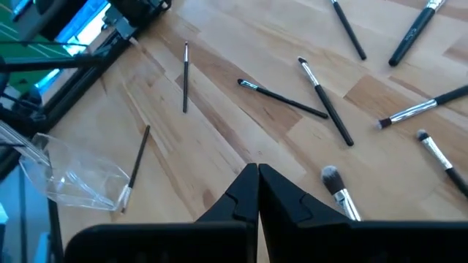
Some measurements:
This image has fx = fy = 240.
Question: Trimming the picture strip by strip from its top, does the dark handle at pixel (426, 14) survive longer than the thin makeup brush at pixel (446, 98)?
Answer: No.

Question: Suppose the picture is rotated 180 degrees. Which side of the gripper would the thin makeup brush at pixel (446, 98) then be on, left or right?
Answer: Left.

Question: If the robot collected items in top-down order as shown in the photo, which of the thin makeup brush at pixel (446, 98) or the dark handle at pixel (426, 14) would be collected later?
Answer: The thin makeup brush.

